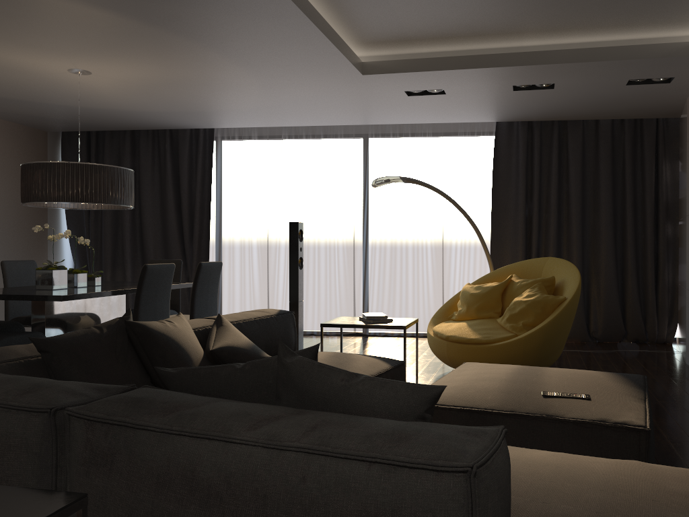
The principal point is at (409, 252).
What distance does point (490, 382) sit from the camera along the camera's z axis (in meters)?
2.84

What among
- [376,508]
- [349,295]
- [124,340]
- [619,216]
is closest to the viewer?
[376,508]

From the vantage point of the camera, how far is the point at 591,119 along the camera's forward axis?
649 centimetres

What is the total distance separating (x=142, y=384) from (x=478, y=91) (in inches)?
154

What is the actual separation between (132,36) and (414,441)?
12.6 feet

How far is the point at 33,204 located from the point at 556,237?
5.07m

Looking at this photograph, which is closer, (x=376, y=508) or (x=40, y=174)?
(x=376, y=508)

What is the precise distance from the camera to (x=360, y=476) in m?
1.15

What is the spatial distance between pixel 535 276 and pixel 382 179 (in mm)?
1687

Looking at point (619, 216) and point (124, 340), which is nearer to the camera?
point (124, 340)

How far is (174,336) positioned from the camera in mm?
2680

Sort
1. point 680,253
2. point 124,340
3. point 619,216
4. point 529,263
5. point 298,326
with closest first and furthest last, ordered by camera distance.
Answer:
1. point 124,340
2. point 298,326
3. point 529,263
4. point 680,253
5. point 619,216

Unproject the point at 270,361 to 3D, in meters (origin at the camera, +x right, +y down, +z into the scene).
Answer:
(-0.40, 0.31, 1.69)

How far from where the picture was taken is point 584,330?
22.1 feet

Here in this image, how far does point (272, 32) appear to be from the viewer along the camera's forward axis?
154 inches

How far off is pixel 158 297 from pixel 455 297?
8.87 feet

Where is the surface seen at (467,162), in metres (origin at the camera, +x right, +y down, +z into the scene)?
(0.70, -1.09, 7.15)

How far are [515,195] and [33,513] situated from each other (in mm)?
6051

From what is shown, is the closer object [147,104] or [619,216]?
[147,104]

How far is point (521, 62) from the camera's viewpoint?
4606 mm

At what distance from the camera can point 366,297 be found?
23.9 feet

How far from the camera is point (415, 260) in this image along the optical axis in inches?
285

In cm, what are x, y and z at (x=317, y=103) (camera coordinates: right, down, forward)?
(-90, -146, 580)
